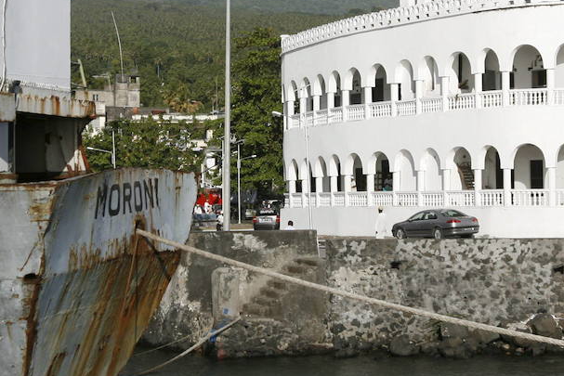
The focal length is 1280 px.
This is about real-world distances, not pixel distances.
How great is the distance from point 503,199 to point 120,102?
78.1 ft

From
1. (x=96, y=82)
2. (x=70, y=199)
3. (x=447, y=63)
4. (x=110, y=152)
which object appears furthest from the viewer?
(x=96, y=82)

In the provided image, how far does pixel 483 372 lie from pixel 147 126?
35492mm

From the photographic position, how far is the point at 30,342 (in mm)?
11996

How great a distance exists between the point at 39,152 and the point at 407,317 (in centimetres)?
2161

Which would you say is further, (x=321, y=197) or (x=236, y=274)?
(x=321, y=197)

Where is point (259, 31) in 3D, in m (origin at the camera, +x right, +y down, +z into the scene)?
(-1.15, -8.08, 65.44)

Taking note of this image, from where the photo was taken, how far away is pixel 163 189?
15.3 m

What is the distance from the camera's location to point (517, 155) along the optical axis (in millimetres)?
44544

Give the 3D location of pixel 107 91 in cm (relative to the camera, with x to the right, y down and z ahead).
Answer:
(-967, -535, 7037)

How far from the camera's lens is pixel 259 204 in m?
71.0

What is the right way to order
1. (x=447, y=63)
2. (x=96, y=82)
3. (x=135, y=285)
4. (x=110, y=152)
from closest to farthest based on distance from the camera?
(x=135, y=285) → (x=447, y=63) → (x=110, y=152) → (x=96, y=82)

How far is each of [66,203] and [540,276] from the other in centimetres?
2522

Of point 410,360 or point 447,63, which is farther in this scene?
point 447,63

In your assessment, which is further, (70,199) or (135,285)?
(135,285)

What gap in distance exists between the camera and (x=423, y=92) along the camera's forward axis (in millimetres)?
45398

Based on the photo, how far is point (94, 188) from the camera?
12458 mm

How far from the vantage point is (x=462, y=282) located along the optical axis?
1398 inches

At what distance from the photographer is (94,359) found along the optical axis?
14.0 m

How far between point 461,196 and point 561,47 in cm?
604

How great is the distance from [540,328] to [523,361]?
51.1 inches

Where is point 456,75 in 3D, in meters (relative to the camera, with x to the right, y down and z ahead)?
(6.14, -3.96, 44.93)

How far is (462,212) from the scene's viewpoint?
41.2m
